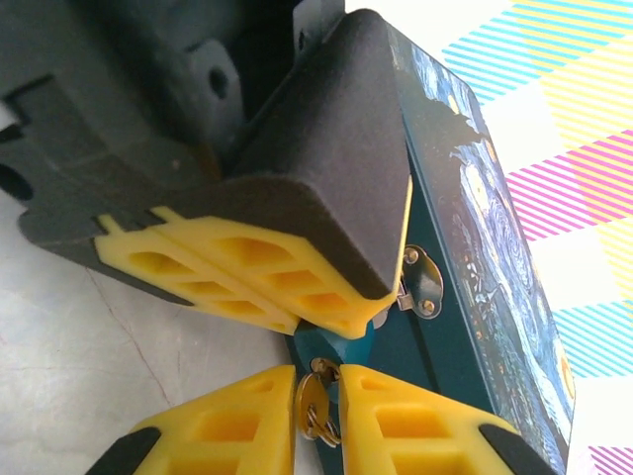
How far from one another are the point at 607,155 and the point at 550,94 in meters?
0.09

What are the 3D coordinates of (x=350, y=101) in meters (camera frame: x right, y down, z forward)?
(0.005, -0.019, 0.053)

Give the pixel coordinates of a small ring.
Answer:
(321,430)

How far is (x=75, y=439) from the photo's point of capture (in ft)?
0.35

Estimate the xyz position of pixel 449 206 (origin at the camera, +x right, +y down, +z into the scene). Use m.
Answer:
(0.048, -0.011, 0.135)

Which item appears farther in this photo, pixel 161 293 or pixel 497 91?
pixel 497 91

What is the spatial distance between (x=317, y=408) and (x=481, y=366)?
56 mm

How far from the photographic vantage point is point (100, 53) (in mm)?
28

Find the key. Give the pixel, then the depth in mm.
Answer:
[315,399], 89 mm

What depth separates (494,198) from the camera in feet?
0.60

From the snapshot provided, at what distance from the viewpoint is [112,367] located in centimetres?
11.7

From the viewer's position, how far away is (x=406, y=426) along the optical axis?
0.239 feet

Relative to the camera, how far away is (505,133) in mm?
460

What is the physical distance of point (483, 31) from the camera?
452 millimetres

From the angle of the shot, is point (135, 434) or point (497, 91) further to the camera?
point (497, 91)

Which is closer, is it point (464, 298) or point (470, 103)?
point (464, 298)

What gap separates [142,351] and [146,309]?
1.4 centimetres

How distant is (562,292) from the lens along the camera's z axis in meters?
0.46

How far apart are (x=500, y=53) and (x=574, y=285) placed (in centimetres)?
28.3
